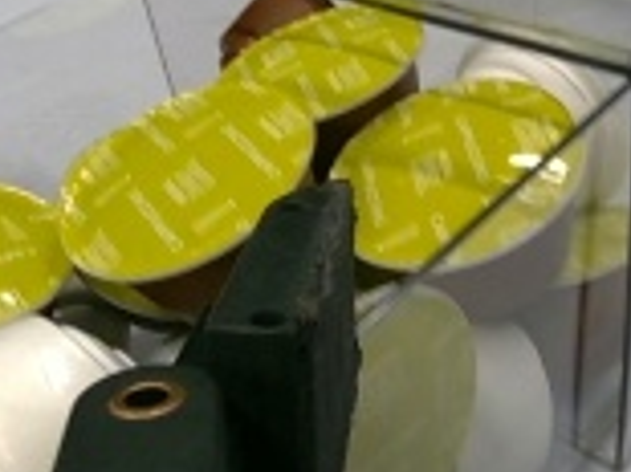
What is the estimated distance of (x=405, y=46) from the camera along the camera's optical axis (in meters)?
0.197

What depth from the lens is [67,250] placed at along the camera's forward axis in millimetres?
174

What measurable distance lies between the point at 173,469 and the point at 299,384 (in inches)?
0.55

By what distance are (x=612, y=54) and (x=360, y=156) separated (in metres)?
0.060

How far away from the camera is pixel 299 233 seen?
0.090m

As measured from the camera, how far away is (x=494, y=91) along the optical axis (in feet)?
0.610

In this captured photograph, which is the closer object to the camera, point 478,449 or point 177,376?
point 177,376

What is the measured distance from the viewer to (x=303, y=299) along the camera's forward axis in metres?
0.077

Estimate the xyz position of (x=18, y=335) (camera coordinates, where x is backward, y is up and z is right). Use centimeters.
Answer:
(-15.6, -1.7, -4.9)

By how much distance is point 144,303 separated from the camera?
167mm

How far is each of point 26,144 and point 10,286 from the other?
71 millimetres

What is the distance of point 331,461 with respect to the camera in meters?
0.082

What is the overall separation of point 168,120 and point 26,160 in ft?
0.223

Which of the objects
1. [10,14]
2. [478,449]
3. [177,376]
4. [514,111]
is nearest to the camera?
[177,376]

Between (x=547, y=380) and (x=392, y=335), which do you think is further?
(x=547, y=380)

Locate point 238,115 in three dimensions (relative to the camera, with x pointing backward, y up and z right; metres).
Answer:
(-0.182, 0.024, -0.015)

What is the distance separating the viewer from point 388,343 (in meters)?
0.123

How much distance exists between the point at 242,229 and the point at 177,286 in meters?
0.016

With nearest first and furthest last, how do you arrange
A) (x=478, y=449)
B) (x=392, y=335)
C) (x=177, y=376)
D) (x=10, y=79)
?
(x=177, y=376) < (x=392, y=335) < (x=478, y=449) < (x=10, y=79)

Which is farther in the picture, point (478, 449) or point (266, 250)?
point (478, 449)

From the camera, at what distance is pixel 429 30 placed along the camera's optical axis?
18.9cm

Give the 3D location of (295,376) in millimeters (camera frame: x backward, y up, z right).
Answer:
(-73, -11, -1)
